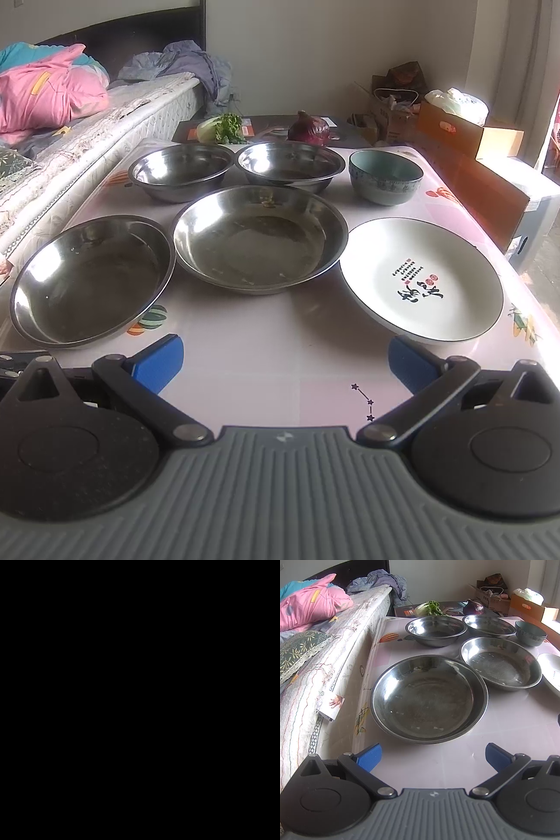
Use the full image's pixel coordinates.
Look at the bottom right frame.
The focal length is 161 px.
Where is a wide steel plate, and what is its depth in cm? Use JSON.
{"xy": [429, 700], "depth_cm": 29.7}
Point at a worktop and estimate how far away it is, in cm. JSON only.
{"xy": [507, 732], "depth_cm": 25.2}
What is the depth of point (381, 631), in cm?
52.0
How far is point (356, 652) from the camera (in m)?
0.52
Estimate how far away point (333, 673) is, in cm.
32.2
